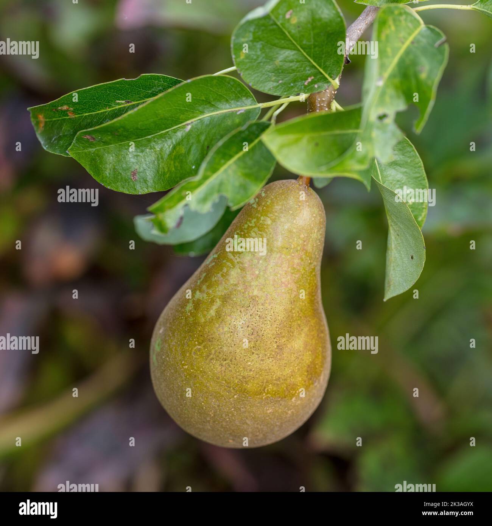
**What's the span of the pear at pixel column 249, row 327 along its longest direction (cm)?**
It's about 11.3 cm long.

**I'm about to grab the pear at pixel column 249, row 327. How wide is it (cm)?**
6.8 cm, roughly.

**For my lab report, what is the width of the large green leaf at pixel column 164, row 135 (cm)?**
My estimate is 3.2 cm.

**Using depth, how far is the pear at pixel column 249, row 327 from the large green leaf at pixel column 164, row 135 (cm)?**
Straight line: 8.1 cm.

